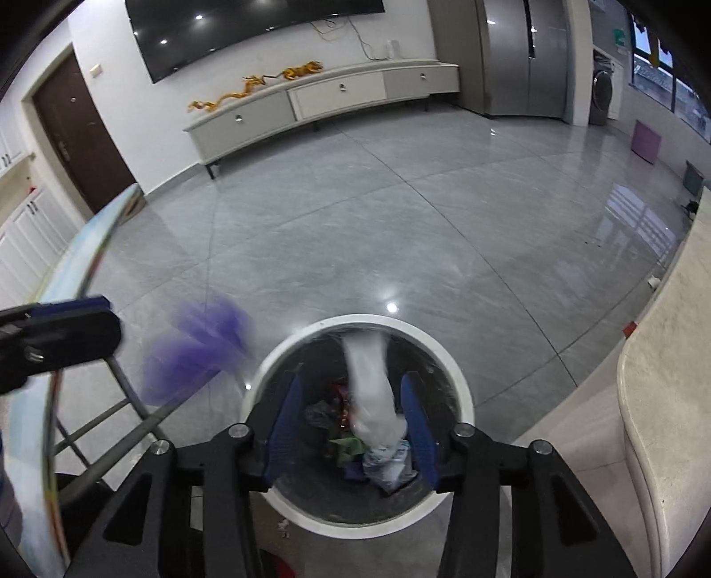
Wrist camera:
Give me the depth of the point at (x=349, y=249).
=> That's 79.4 cm.
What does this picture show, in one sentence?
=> A gripper is held over a round bin with rubbish inside, in a room with a shiny grey tiled floor, a low cabinet and a wall-mounted TV.
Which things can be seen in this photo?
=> A bin with rubbish, black and blue gripper fingers, a blurry purple object, a low cabinet, a TV, a fridge, a dark door and a pale curved surface.
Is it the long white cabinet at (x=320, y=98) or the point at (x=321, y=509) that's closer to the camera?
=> The point at (x=321, y=509) is nearer.
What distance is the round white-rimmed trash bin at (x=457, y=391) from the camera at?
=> Estimated at 25.9 cm.
